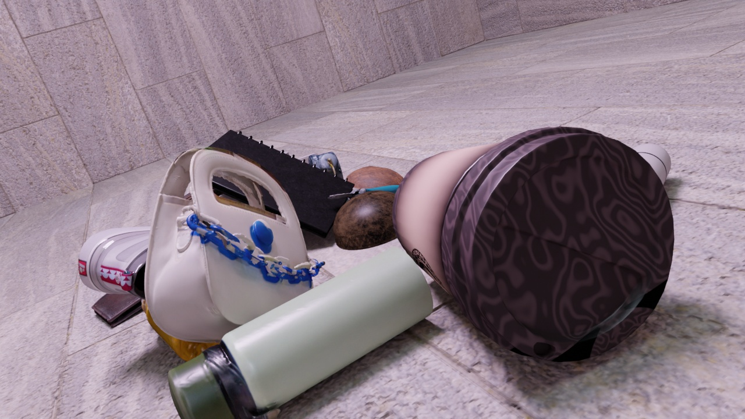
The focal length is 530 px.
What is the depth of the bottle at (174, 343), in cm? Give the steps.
Edges: (141, 300), (216, 344)
Real size parallel to the image plane ≈ 10.3 cm
Apparent size = √((216 - 141)² + (344 - 300)²) = 87 px
Depth = focal length × real size / apparent size = 530 × 10.3 / 87 = 62.7 cm
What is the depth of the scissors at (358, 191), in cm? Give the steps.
Edges: (329, 195), (398, 187)
Real size parallel to the image plane ≈ 11.2 cm
Apparent size = √((398 - 329)² + (195 - 187)²) = 69 px
Depth = focal length × real size / apparent size = 530 × 11.2 / 69 = 86.0 cm
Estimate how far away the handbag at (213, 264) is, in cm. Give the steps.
Edges: (213, 148), (213, 342)
Real size parallel to the image plane ≈ 20.0 cm
Apparent size = 342 - 148 = 194 px
Depth = focal length × real size / apparent size = 530 × 20.0 / 194 = 54.6 cm
